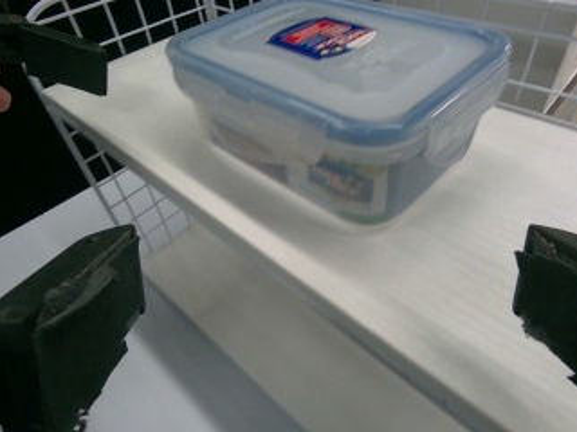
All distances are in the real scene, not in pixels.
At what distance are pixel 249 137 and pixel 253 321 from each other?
8.65 inches

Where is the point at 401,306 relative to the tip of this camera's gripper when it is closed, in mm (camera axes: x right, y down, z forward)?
(26, 21, 14)

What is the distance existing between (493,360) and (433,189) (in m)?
0.07

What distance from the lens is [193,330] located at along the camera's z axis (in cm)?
35.6

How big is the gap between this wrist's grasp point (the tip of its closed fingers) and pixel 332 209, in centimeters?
3.9

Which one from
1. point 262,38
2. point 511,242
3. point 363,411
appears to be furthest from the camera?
point 363,411

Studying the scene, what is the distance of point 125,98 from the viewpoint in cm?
24.5

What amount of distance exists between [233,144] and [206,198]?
2.7 centimetres

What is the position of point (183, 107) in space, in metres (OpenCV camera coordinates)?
(-0.062, -0.064, 0.230)

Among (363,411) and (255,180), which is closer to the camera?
(255,180)

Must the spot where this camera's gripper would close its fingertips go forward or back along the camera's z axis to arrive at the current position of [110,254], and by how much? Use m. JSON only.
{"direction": "back", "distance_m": 0.035}

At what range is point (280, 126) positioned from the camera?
13.5cm

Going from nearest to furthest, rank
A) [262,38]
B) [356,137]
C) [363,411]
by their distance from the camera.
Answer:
1. [356,137]
2. [262,38]
3. [363,411]

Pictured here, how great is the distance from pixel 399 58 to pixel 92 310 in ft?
0.43

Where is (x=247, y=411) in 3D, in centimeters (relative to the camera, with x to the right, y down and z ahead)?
(-3.1, 15.1, 30.1)

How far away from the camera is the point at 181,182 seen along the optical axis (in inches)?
7.15

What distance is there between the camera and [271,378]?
0.30 m

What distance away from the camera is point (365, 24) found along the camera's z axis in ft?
0.56

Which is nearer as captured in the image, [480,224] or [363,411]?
[480,224]

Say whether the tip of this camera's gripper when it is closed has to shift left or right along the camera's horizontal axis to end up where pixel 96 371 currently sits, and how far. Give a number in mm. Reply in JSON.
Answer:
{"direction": "left", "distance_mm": 45}

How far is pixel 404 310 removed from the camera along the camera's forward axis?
12.5cm

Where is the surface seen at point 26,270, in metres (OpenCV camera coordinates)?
(-0.285, 0.060, 0.426)

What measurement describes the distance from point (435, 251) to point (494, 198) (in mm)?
39

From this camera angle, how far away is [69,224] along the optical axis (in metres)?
0.47

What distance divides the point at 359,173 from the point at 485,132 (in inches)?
3.86

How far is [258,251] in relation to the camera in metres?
0.15

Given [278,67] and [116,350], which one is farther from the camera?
[278,67]
